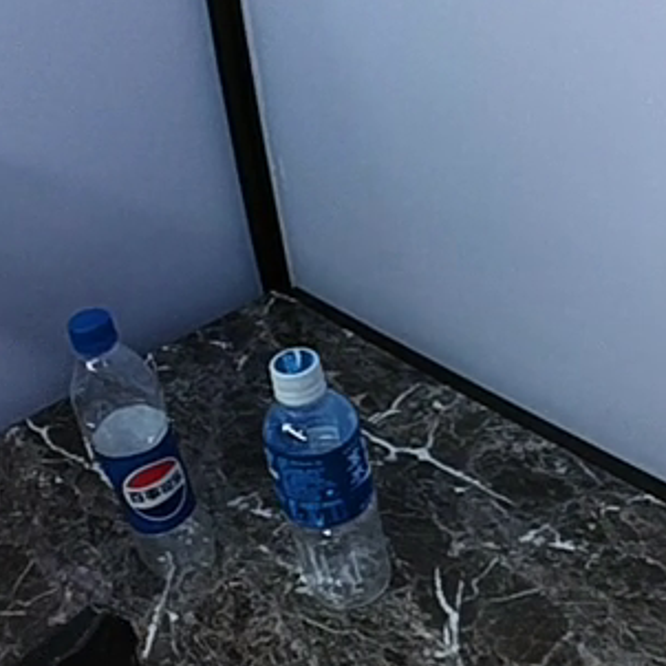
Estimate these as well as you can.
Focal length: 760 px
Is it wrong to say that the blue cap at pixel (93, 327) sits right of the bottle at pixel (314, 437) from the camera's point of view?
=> Yes
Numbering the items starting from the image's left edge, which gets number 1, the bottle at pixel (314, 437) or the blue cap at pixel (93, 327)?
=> The blue cap
